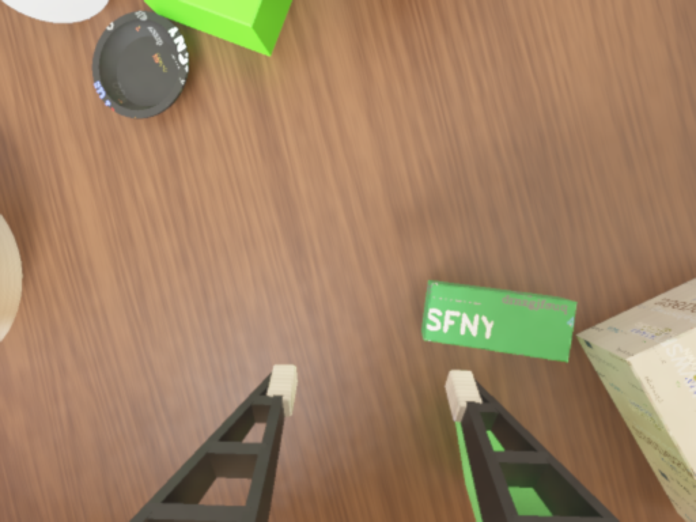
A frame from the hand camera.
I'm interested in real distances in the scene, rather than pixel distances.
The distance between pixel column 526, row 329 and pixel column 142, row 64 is 26.3 centimeters.
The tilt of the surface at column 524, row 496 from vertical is 0°.
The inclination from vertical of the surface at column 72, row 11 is 0°.
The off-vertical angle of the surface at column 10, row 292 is 4°.
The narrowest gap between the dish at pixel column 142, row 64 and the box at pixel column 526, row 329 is 17.7 centimeters.
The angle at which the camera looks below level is 82°.
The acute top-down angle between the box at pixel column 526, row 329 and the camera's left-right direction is 7°.
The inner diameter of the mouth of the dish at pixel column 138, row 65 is 5.2 centimeters.
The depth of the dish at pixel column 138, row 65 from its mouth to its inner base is 0.7 centimeters.
